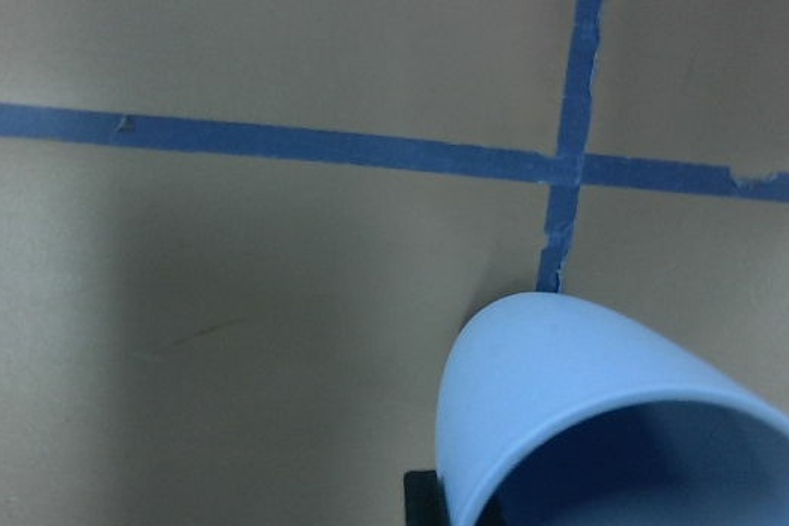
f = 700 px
### Right or left: which way to slide the gripper toward the cup seen at column 625, row 460?
right

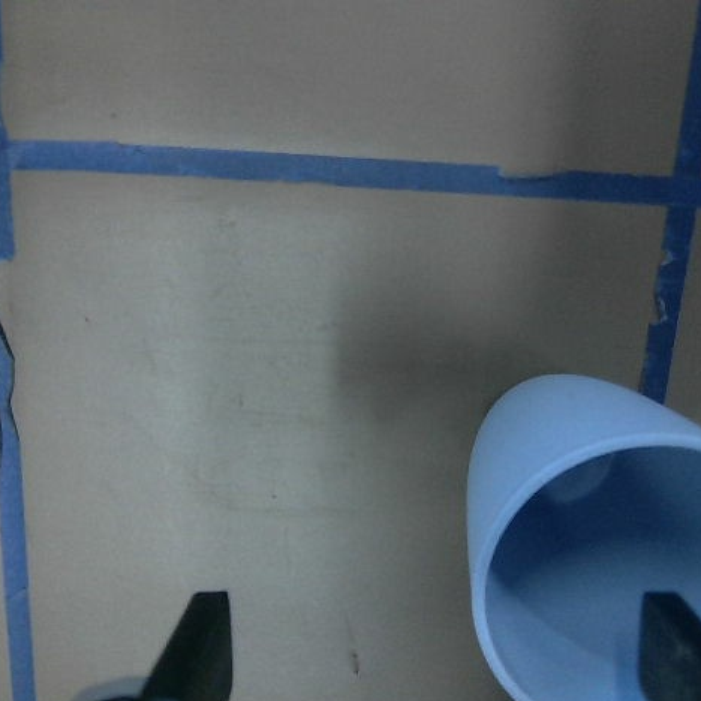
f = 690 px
### Right or left: which way to slide the gripper toward the cup seen at column 604, row 501?
right

